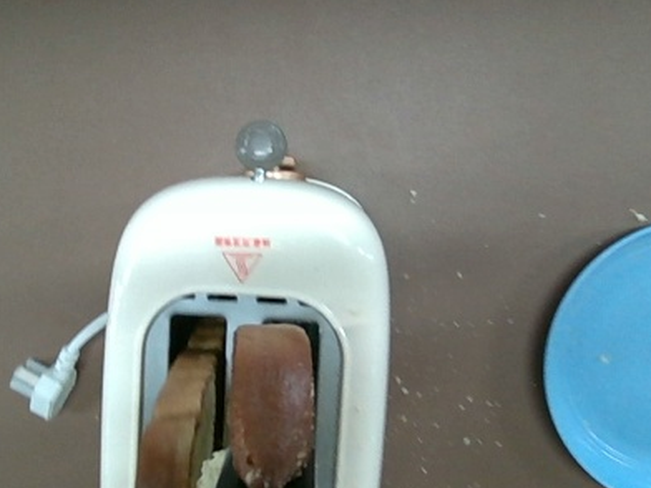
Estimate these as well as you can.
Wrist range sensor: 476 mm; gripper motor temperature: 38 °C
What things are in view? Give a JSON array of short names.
["white toaster", "bread slices", "blue plate", "white power plug", "crumbs", "brown tabletop"]
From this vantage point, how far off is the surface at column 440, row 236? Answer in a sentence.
The depth is 17.3 inches.
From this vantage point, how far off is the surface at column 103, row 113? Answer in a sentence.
I'd say 16.9 inches.
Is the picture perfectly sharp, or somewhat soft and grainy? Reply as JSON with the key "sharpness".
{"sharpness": "somewhat soft and grainy"}
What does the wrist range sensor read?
476 mm
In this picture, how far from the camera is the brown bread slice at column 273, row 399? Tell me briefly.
5.7 inches from the camera.
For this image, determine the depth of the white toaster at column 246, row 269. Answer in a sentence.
It's roughly 11.0 inches from the lens.
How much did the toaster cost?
Can't tell from the photo.
